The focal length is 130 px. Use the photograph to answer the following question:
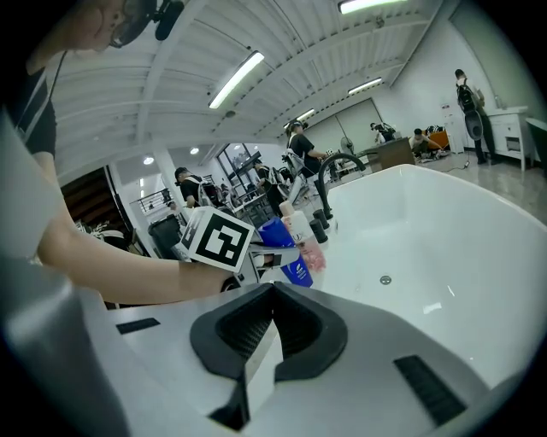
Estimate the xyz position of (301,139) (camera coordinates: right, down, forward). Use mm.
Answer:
(338, -995, 1450)

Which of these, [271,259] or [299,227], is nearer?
[271,259]

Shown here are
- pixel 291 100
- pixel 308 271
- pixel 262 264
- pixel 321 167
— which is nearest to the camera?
pixel 262 264

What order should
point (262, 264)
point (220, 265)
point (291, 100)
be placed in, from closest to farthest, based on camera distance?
point (220, 265)
point (262, 264)
point (291, 100)

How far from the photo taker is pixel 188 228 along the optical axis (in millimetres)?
154

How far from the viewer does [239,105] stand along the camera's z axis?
223.6 cm

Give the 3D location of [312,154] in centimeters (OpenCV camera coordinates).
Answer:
(47.8, -81.5, 148.6)

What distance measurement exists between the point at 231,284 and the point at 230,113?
284.4cm

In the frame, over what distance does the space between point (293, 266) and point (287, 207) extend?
0.440 ft

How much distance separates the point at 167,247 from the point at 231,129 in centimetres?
331.1

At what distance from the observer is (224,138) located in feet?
9.966

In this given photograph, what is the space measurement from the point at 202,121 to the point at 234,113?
2.609ft

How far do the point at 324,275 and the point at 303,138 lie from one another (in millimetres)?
1646

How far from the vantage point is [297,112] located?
3666 millimetres

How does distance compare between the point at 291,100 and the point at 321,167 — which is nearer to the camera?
the point at 321,167

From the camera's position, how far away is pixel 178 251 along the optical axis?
142.0 centimetres

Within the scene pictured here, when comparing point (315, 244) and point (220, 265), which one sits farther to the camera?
point (315, 244)

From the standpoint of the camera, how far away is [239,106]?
2.250 metres

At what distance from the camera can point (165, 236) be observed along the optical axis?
1.817m

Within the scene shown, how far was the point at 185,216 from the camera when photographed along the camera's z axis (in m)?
1.971

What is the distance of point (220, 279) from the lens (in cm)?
16.3

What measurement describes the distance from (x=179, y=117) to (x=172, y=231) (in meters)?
2.127

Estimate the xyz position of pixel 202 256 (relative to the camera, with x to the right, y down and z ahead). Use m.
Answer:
(-0.079, 0.041, 0.127)
